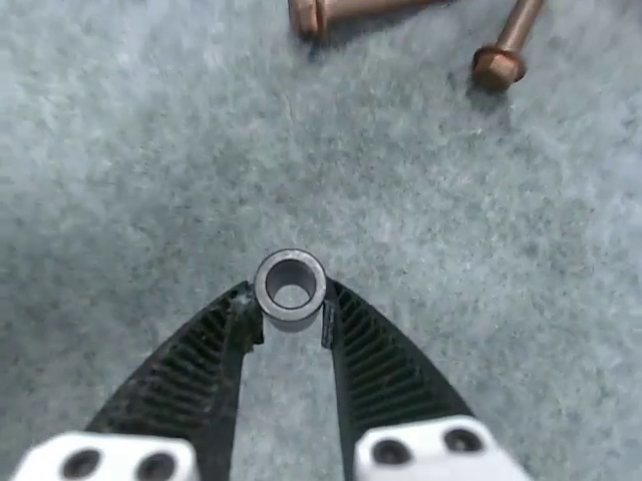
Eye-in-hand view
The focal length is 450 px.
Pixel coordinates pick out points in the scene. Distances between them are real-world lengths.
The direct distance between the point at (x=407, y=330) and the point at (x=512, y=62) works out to 107 millimetres.
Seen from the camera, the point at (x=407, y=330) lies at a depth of 180 millimetres.
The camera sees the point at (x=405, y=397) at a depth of 88 millimetres.
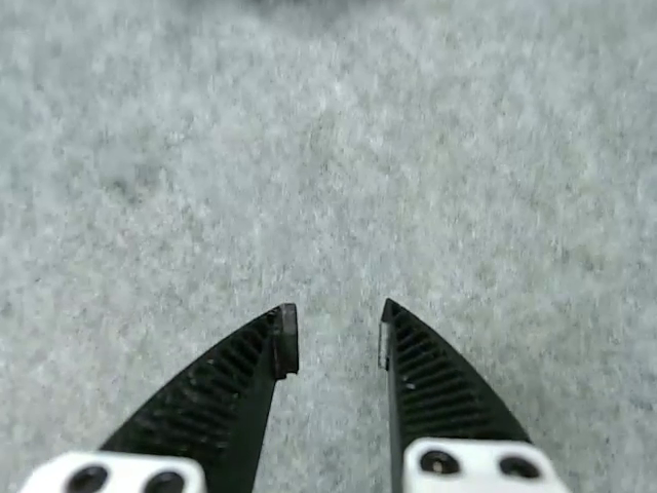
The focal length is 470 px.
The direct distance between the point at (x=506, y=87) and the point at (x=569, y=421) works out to 150 millimetres.
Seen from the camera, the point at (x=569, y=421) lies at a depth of 195 millimetres.
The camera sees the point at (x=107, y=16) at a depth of 217 millimetres.
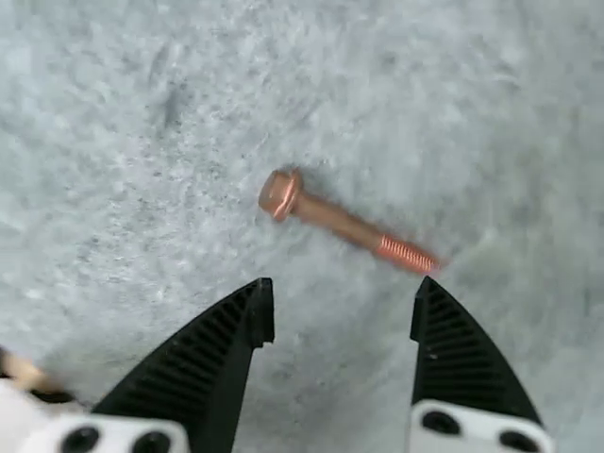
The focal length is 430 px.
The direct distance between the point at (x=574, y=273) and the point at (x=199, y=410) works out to 168 millimetres.
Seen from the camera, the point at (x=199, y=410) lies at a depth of 83 millimetres.
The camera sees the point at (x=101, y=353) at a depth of 200 millimetres.
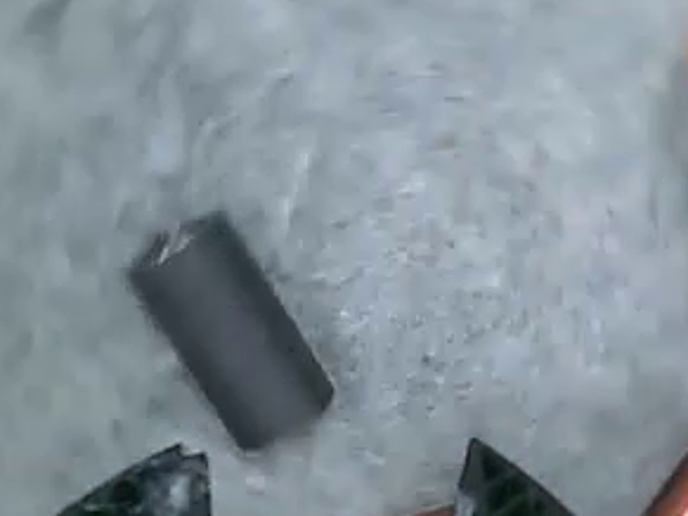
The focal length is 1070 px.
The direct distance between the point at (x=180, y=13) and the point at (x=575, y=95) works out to 63 millimetres.
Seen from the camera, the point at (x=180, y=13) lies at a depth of 165 millimetres.
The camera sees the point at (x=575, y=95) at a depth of 173 millimetres.
